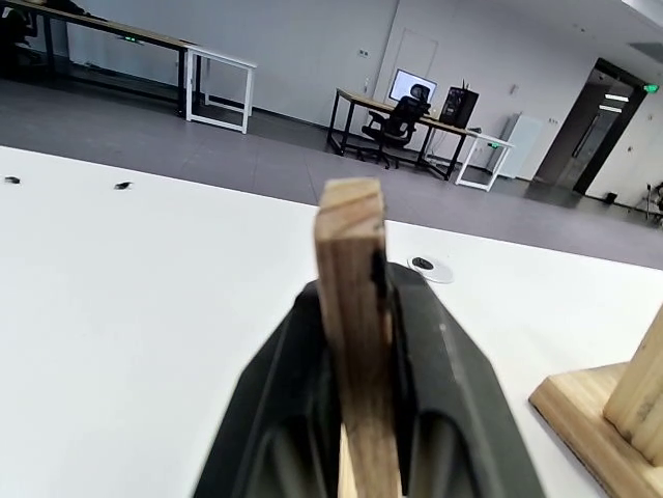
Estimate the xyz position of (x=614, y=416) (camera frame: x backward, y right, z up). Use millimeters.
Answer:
(-182, 159, -89)

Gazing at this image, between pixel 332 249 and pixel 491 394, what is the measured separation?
0.126ft

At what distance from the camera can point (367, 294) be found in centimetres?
6.2

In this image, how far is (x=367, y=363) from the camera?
0.219ft

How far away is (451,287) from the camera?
12.65 inches

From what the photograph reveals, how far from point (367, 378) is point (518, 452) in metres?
0.030

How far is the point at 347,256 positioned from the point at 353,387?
0.031 metres

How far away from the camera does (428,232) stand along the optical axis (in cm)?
42.6

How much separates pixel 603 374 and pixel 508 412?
0.787 feet

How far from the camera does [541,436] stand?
19.2cm

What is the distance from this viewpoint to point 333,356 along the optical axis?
6.6cm

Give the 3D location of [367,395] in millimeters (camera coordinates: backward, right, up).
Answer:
(-71, 5, -29)

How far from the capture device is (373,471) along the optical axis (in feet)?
0.281

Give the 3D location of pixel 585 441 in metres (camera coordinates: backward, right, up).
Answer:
(-0.185, 0.144, -0.105)

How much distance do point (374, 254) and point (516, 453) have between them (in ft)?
0.125

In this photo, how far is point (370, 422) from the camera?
0.075 m

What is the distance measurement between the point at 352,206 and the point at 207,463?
0.052m

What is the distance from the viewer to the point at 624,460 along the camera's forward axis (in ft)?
0.556
